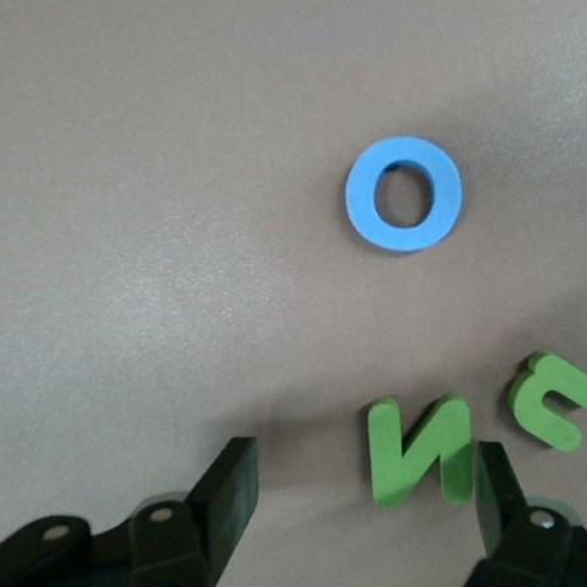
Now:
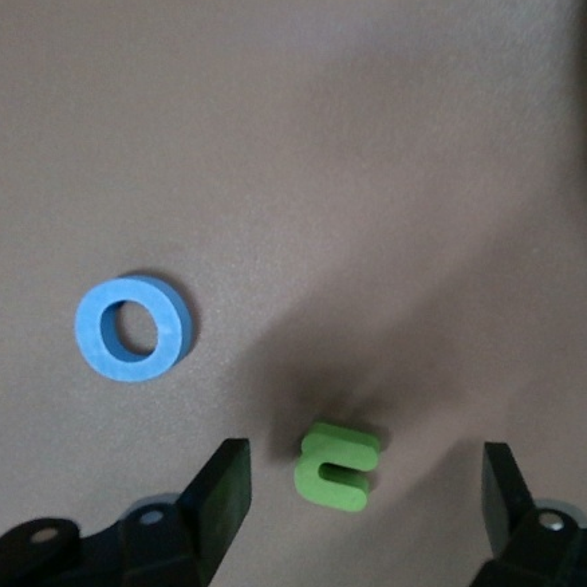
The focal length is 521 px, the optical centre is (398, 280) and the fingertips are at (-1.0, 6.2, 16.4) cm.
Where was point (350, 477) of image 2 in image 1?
[568, 413]
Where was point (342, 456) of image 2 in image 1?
[572, 388]
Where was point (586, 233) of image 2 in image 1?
out of view
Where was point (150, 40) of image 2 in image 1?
out of view
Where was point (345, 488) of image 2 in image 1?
[562, 423]
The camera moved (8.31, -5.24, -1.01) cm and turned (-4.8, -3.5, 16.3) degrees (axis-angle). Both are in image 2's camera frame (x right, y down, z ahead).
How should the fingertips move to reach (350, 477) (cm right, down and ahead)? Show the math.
Same point in image 1: (568, 413)
Lens distortion: small
With the camera's turn undone = (568, 413) rotated by (4.8, 3.5, -16.3) degrees = (626, 313)
Shift in x = 626 - 350 = 276 px
Pixels from centre = 626 - 398 = 228 px
Depth = (focal length · move right - pixels from centre · move ahead) / shift = (521 · 8.31 - 228 · (-1.01)) / 276 = (4329.51 - (-230.28)) / 276 = 4559.79 / 276 = 16.5 cm
Right of the camera = (x - centre x) · depth / focal length = (350 - 398) · 16.5 / 521 = -1.5 cm
Down from the camera = (y - centre y) · depth / focal length = (477 - 280) · 16.5 / 521 = 6.2 cm
From the fingertips = (right, down, depth) - fingertips = (-1.5, 6.2, 16.5) - (-1.0, 6.2, 16.4) = (-0.5, 0.0, 0.1) cm
Would the fingertips close on that exact spot? yes
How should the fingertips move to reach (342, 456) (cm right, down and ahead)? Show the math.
Same point in image 1: (572, 388)
Lens distortion: small
With the camera's turn undone = (572, 388) rotated by (4.8, 3.5, -16.3) degrees = (624, 288)
Shift in x = 624 - 342 = 282 px
Pixels from centre = 624 - 398 = 226 px
Depth = (focal length · move right - pixels from centre · move ahead) / shift = (521 · 8.31 - 226 · (-1.01)) / 282 = (4329.51 - (-228.26)) / 282 = 4557.77 / 282 = 16.2 cm
Right of the camera = (x - centre x) · depth / focal length = (342 - 398) · 16.2 / 521 = -1.7 cm
Down from the camera = (y - centre y) · depth / focal length = (456 - 280) · 16.2 / 521 = 5.5 cm
From the fingertips = (right, down, depth) - fingertips = (-1.7, 5.5, 16.2) - (-1.0, 6.2, 16.4) = (-0.7, -0.7, -0.2) cm
Would the fingertips close on that exact spot? yes
